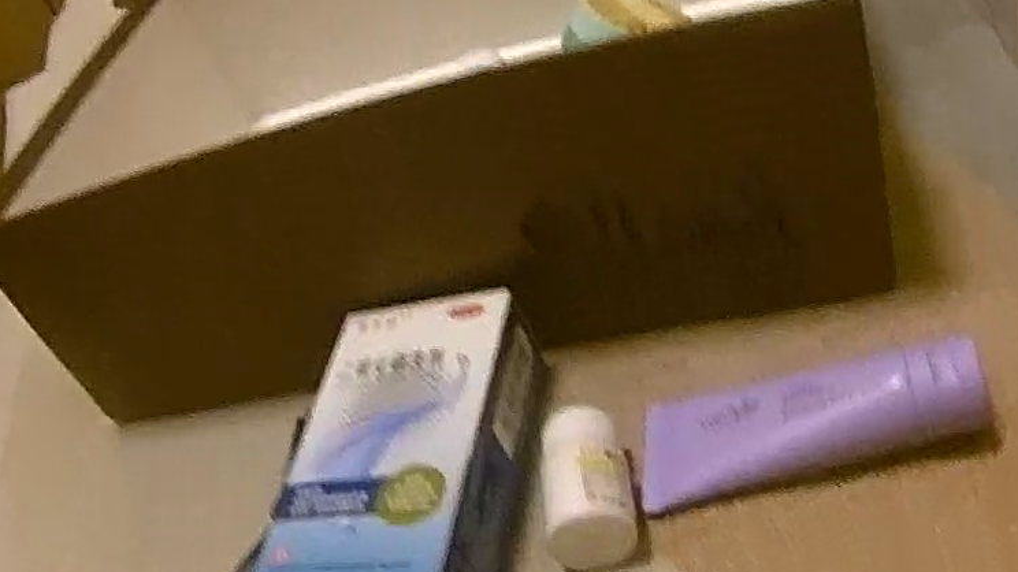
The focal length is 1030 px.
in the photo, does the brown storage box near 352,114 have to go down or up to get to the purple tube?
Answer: down
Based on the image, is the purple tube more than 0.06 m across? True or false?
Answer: false
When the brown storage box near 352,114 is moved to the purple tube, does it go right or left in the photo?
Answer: right
